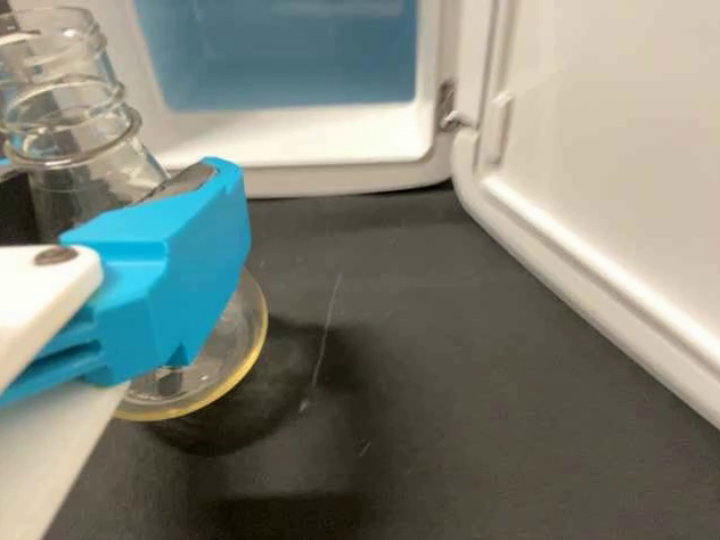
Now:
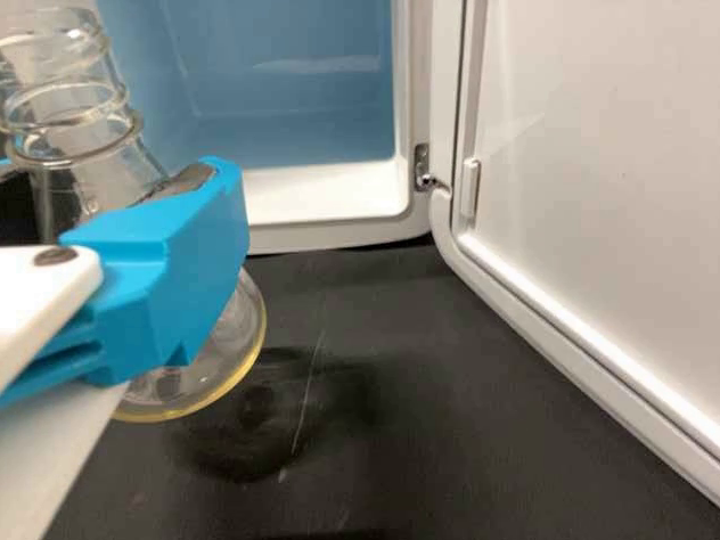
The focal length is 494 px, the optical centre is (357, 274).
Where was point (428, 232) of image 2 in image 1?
[449, 178]
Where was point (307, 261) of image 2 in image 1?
[322, 205]
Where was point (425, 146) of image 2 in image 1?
[450, 86]
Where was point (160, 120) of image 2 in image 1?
[170, 57]
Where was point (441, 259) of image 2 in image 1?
[460, 205]
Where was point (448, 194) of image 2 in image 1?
[473, 136]
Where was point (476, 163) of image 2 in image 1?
[507, 98]
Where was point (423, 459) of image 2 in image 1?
[441, 398]
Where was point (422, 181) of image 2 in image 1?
[445, 123]
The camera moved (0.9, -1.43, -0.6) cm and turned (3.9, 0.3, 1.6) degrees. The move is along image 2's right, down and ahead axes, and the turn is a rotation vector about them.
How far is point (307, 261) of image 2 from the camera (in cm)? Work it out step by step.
In image 1: (322, 205)
Lens distortion: small
With the camera's turn undone = (322, 205) rotated by (-3.9, -0.3, -1.6) degrees = (318, 240)
Disparity in y = 240 − 261 = -21 px
Pixels from centre = 240 − 274 = -34 px
Depth = (focal length × move down − pixels from centre × move ahead) ÷ disparity = (494 × (-1.43) − (-34) × (-0.6)) ÷ (-21) = (-706.42 − 20.4) ÷ (-21) = -726.82 ÷ (-21) = 34.6 cm
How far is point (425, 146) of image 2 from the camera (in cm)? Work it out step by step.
In image 1: (450, 86)
Lens distortion: small
With the camera's turn undone = (450, 86) rotated by (-3.9, -0.3, -1.6) degrees = (441, 121)
Disparity in y = 121 − 146 = -25 px
Pixels from centre = 121 − 274 = -153 px
Depth = (focal length × move down − pixels from centre × move ahead) ÷ disparity = (494 × (-1.43) − (-153) × (-0.6)) ÷ (-25) = (-706.42 − 91.8) ÷ (-25) = -798.22 ÷ (-25) = 31.9 cm
